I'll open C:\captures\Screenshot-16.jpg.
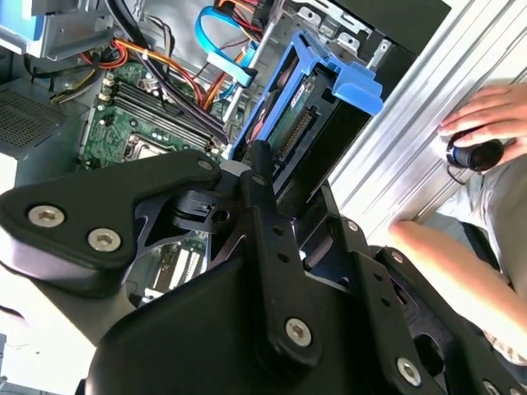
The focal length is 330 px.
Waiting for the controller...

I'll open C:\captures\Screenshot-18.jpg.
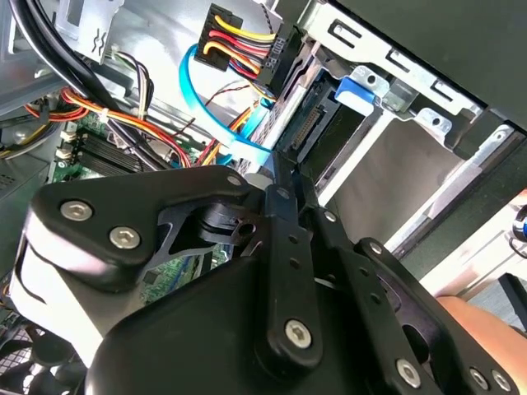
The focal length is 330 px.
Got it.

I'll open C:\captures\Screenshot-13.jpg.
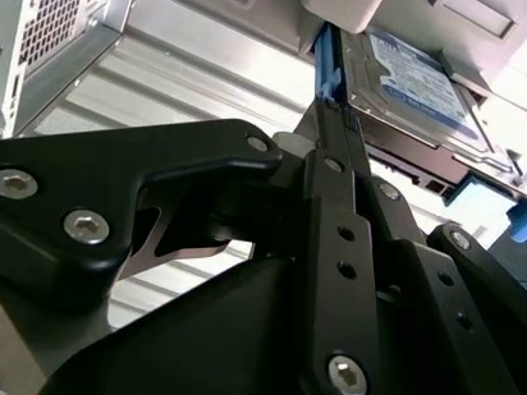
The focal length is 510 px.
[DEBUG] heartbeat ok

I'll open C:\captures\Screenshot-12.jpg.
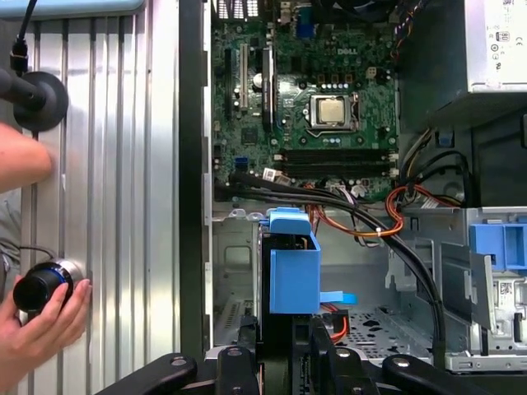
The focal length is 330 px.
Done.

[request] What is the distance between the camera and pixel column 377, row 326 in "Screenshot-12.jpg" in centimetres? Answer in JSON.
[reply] {"estimate_cm": 38}
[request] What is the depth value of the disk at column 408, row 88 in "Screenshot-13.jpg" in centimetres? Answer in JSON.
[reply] {"estimate_cm": 26}
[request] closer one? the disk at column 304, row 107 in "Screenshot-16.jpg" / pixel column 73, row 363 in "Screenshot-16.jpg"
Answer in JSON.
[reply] {"estimate": "pixel column 73, row 363 in \"Screenshot-16.jpg\""}
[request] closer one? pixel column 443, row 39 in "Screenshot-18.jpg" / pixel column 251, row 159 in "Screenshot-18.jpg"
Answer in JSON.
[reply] {"estimate": "pixel column 443, row 39 in \"Screenshot-18.jpg\""}
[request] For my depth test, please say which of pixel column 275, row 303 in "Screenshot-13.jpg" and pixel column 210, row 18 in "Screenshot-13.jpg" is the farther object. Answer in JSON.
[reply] {"estimate": "pixel column 210, row 18 in \"Screenshot-13.jpg\""}
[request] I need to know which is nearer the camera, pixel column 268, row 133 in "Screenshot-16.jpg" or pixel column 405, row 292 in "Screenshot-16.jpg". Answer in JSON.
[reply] {"estimate": "pixel column 405, row 292 in \"Screenshot-16.jpg\""}
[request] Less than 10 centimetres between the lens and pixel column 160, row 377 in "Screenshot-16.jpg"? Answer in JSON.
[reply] {"estimate": true}
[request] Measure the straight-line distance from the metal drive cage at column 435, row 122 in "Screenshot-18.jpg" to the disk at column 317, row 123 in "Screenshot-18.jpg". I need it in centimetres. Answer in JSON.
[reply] {"estimate_cm": 5}
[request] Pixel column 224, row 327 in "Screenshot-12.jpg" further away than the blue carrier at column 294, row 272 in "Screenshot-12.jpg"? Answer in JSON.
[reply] {"estimate": true}
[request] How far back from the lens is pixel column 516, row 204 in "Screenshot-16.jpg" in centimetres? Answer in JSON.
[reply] {"estimate_cm": 56}
